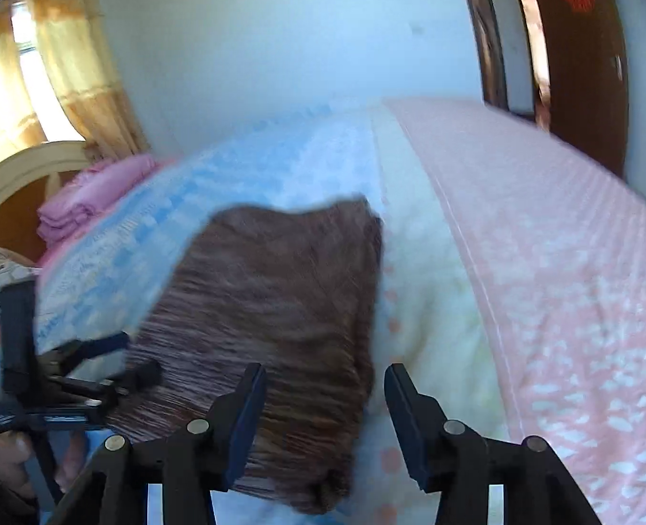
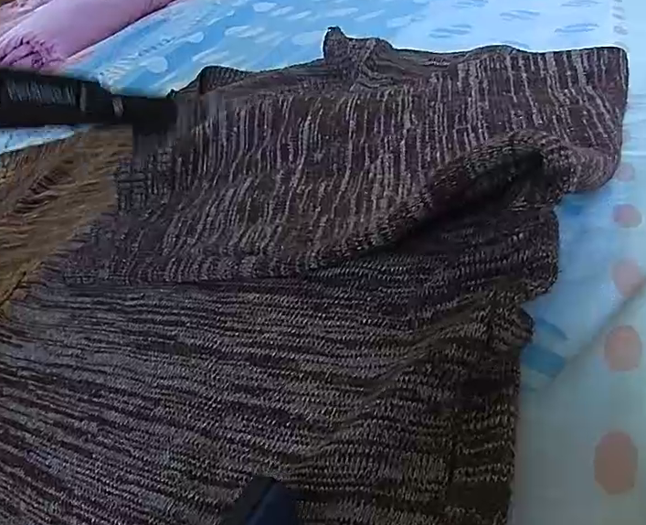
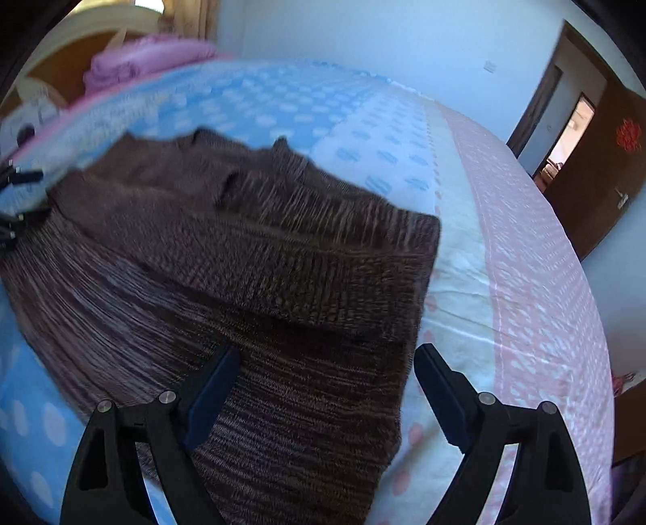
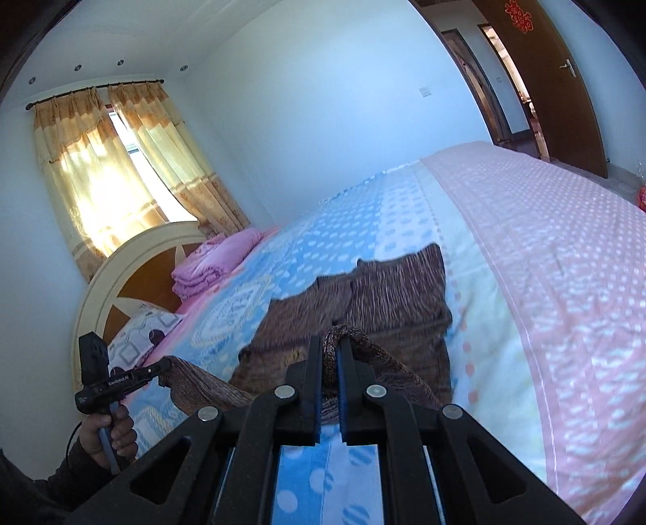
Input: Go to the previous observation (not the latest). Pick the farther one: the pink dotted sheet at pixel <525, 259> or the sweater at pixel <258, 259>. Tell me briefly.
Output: It's the pink dotted sheet.
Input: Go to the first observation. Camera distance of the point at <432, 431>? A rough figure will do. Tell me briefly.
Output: About 7 cm.
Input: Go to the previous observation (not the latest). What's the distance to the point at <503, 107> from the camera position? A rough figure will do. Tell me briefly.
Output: The depth is 124 cm.
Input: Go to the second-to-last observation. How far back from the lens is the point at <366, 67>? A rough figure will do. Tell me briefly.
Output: It's roughly 140 cm from the lens.
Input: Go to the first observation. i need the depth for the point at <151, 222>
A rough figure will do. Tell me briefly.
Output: It's about 55 cm away.
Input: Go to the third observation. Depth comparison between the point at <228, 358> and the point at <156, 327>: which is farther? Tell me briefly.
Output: The more distant is the point at <156, 327>.
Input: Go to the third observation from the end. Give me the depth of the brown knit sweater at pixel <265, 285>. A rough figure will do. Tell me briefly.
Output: Around 18 cm.
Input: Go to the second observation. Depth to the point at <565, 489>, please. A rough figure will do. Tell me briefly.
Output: 10 cm or so.
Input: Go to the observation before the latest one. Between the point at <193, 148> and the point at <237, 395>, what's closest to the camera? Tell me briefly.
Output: The nearer one is the point at <237, 395>.
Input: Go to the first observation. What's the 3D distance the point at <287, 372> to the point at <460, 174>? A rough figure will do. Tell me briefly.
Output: It's about 36 cm.
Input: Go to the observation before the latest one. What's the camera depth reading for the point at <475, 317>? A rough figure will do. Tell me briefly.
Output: Roughly 17 cm.
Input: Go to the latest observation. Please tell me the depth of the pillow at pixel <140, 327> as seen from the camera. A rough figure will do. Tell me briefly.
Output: Looks like 87 cm.
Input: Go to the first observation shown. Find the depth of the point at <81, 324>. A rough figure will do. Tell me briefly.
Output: Somewhere near 32 cm.
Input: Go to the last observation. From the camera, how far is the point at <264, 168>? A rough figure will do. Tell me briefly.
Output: Estimated at 243 cm.
